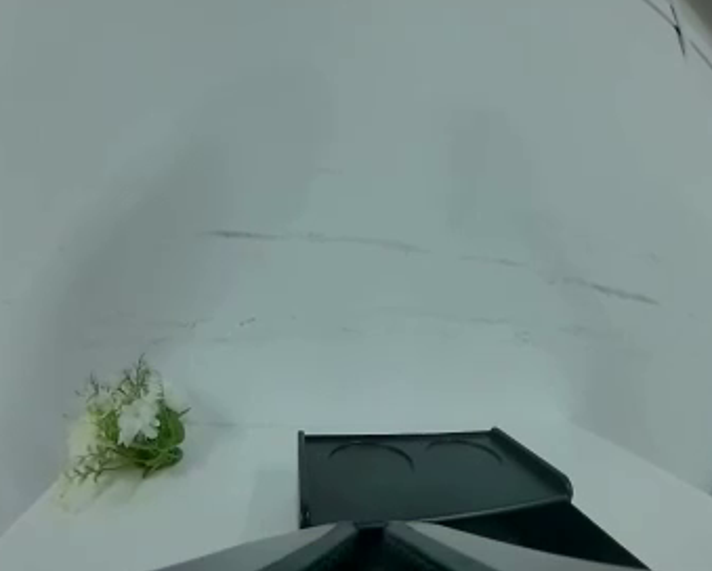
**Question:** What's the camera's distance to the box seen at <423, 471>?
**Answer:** 25.2 centimeters

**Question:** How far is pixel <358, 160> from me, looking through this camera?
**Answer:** 50.3 centimeters

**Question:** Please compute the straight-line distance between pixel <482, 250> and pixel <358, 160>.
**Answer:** 25.1 centimeters

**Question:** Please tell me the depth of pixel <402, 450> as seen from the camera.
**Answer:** 29.1 centimeters

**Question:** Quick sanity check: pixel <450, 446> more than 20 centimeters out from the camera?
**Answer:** yes

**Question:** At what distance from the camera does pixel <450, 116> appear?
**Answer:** 53.1 centimeters

